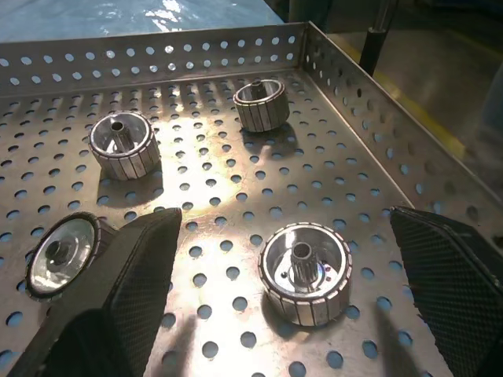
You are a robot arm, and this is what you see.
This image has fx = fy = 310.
Query: In an upside-down mirrored copy of this picture, flipped only top to bottom, which half holds the perforated silvery steel tray at <350, 157>: right or left?
[A] left
[B] right
Result: [B] right
Query: Facing the lens head-on, would the perforated silvery steel tray at <350, 157> be off to your left or right?
[A] left
[B] right
Result: [A] left
